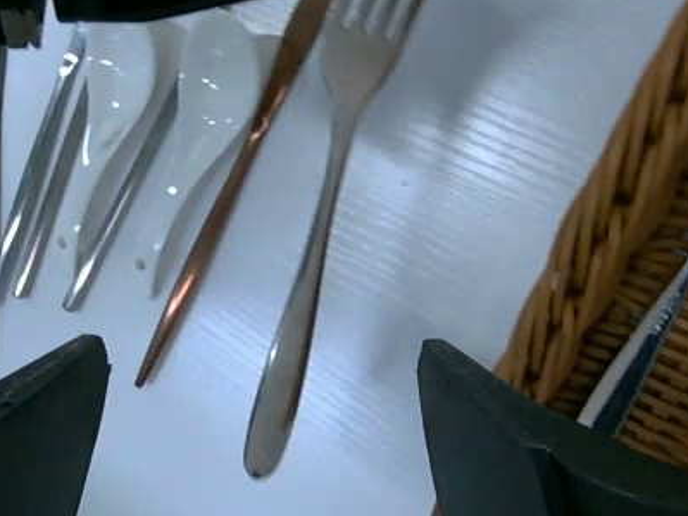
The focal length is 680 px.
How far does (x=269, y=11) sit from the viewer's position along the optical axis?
28.3 cm

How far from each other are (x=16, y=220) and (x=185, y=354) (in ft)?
0.395

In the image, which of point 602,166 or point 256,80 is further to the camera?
point 256,80

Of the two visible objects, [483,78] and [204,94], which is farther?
[204,94]

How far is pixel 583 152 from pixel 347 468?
0.157 metres

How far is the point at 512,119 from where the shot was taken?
25.4 cm

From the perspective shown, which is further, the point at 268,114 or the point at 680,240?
the point at 268,114

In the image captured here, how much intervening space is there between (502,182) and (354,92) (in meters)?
0.068

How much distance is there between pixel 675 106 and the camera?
183 mm

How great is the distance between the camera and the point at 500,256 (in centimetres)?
25.9

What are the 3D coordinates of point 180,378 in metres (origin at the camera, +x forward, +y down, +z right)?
(0.314, 0.057, -0.078)

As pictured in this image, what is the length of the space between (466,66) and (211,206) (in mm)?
123

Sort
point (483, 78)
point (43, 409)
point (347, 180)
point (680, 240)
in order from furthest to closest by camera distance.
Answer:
point (347, 180) → point (483, 78) → point (680, 240) → point (43, 409)

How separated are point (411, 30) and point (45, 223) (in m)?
0.204

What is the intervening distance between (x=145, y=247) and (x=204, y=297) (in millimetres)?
38

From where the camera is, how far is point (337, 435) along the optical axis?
28.8cm

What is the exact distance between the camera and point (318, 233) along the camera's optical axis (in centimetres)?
27.9

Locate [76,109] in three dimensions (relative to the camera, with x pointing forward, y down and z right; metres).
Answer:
(0.323, -0.073, -0.132)

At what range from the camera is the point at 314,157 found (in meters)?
0.282

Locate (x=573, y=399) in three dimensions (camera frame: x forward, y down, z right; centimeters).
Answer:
(24.4, 5.0, 8.0)

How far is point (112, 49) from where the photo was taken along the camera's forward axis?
0.292m

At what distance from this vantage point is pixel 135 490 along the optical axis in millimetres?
329

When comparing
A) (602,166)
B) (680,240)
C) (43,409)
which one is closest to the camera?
(43,409)
